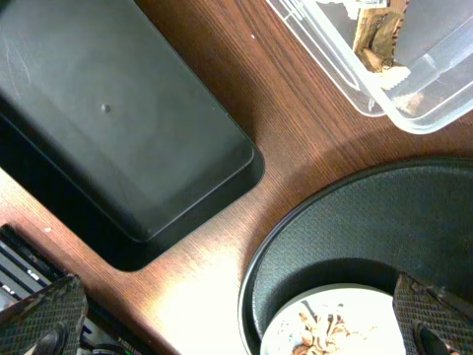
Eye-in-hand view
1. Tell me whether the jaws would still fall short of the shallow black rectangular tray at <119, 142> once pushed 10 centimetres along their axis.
Yes
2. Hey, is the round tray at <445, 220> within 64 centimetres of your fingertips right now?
Yes
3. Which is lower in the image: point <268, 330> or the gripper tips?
Point <268, 330>
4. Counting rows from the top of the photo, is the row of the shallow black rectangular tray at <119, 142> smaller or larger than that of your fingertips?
Smaller
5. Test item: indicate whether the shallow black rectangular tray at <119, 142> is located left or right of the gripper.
Left
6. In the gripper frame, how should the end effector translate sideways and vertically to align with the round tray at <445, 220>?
20.8 centimetres right, 10.7 centimetres down
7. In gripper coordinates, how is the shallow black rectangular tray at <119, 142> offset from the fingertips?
11.7 centimetres left, 3.3 centimetres down, 22.1 centimetres forward
